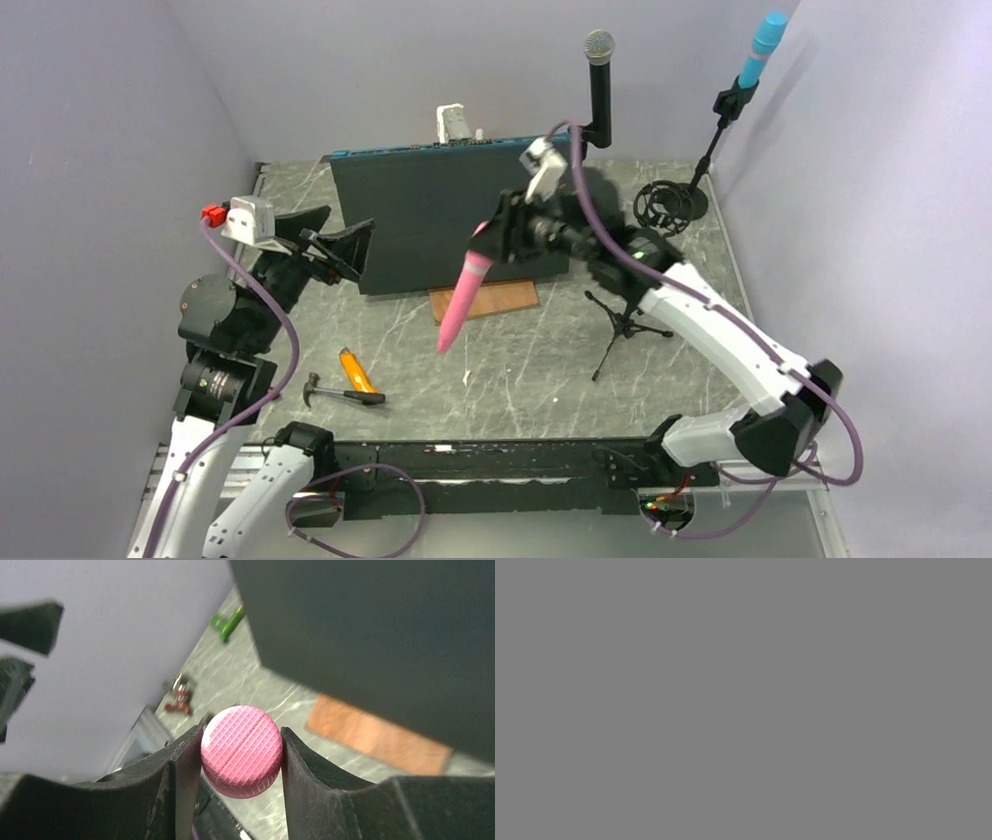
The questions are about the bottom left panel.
- width of the pink microphone at [242, 749] in scene: 0.04m
- range to the pink microphone at [242, 749]: 0.12m
